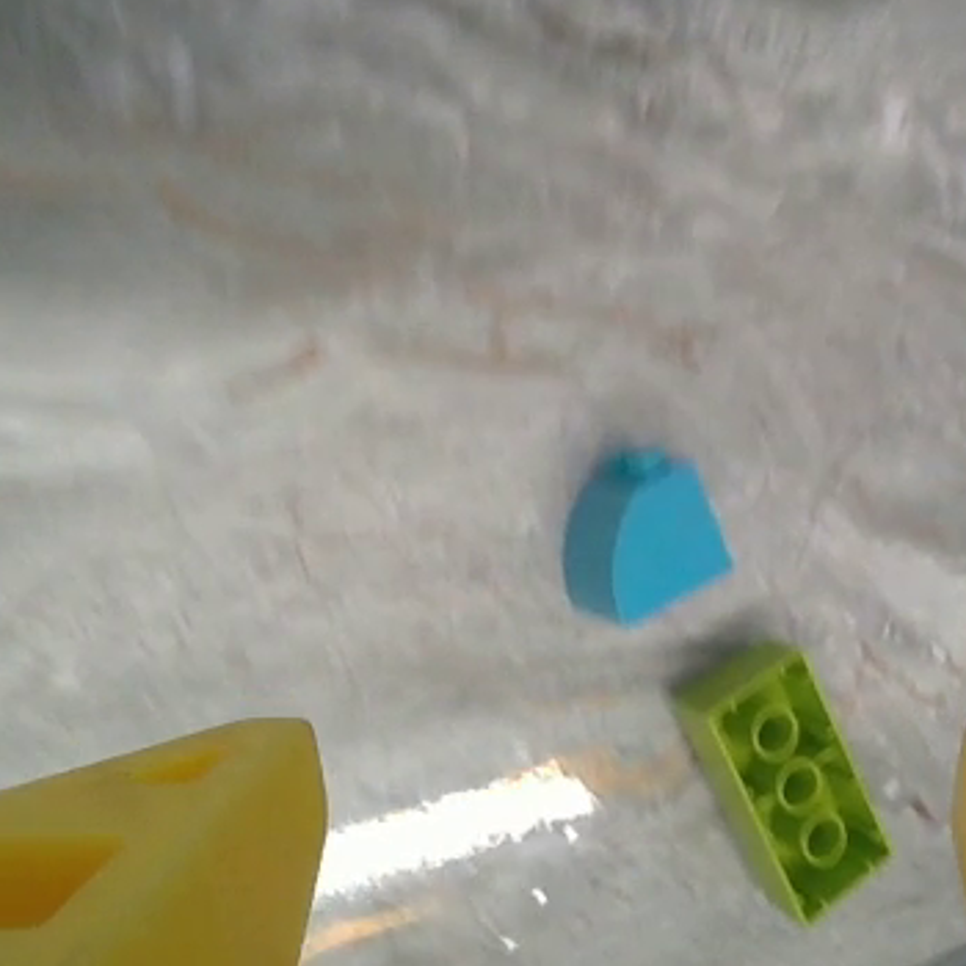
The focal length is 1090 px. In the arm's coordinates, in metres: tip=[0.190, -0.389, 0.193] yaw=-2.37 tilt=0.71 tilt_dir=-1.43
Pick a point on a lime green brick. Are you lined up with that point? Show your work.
Lime green brick: at (765, 741)
Going straight down, the gripper lands at: (301, 597)
Gap right in the image ≈ 0.115 m
Gap up in the image ≈ -0.039 m
Image right, in the arm's axes = (cos(yaw), sin(yaw)) = (cos(-2.37), sin(-2.37)) = (-0.717, -0.697)
Image up, in the arm's axes = (-sin(yaw), cos(yaw)) = (0.697, -0.717)
Move = gap right · image right + gap up · image up = 0.115 · (-0.717, -0.697) + (-0.039) · (0.697, -0.717) = (-0.110, -0.052) m
New position = tip + move = (0.190, -0.389) + (-0.110, -0.052) = (0.080, -0.441) m
Length of the move = √((-0.110)² + (-0.052)²) = 0.122 m
Lined up (within 0.02 m)? 0.122 ≥ 0.02, so no
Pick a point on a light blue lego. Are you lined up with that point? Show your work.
Light blue lego: at (644, 547)
Going straight down, the gripper lands at: (301, 597)
Gap right in the image ≈ 0.071 m
Gap up in the image ≈ 0.012 m
Image right, in the arm's axes = (cos(yaw), sin(yaw)) = (cos(-2.37), sin(-2.37)) = (-0.717, -0.697)
Image up, in the arm's axes = (-sin(yaw), cos(yaw)) = (0.697, -0.717)
Move = gap right · image right + gap up · image up = 0.071 · (-0.717, -0.697) + 0.012 · (0.697, -0.717) = (-0.043, -0.058) m
New position = tip + move = (0.190, -0.389) + (-0.043, -0.058) = (0.147, -0.447) m
Length of the move = √((-0.043)² + (-0.058)²) = 0.072 m
Lined up (within 0.02 m)? 0.072 ≥ 0.02, so no
